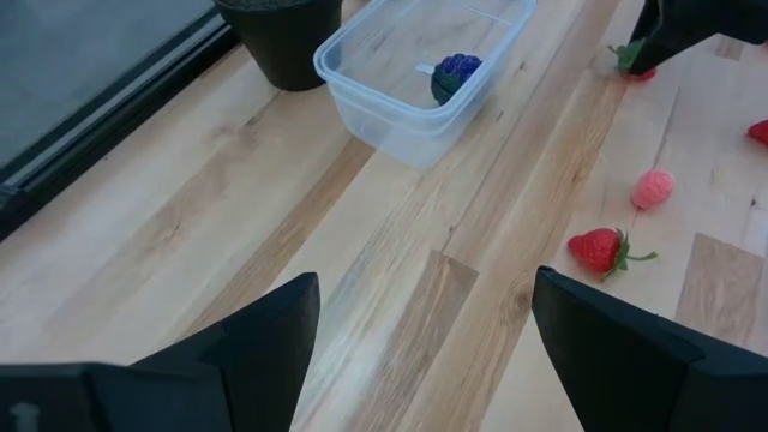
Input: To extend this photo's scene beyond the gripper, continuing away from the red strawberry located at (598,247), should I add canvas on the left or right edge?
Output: left
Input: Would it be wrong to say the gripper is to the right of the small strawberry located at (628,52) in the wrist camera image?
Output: yes
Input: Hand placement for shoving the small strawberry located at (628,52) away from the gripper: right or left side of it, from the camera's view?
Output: left
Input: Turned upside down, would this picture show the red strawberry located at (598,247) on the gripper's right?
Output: no
